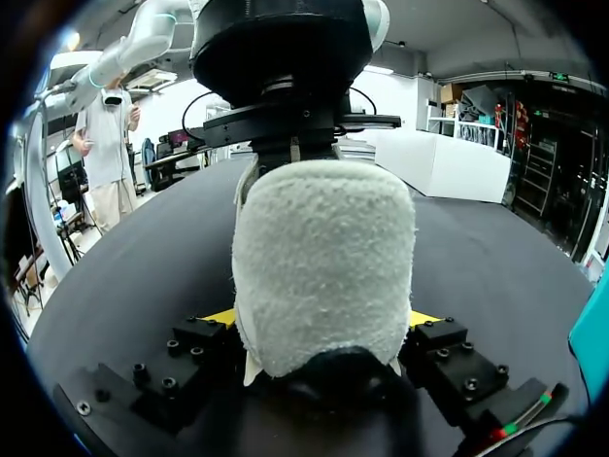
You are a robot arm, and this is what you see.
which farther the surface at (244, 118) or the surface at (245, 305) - The surface at (244, 118)
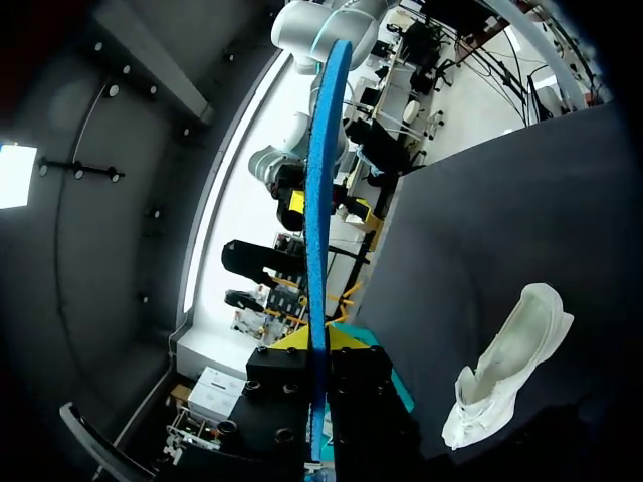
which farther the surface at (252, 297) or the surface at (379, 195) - The surface at (379, 195)
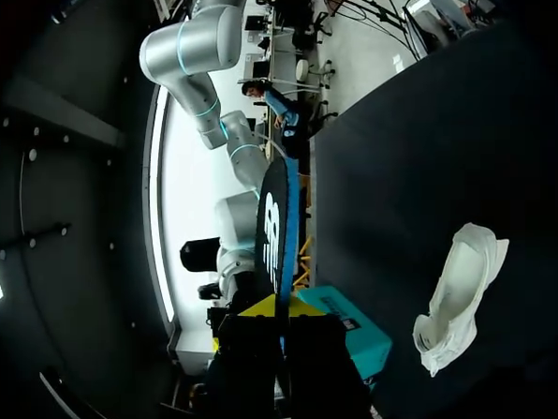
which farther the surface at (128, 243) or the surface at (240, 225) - The surface at (128, 243)
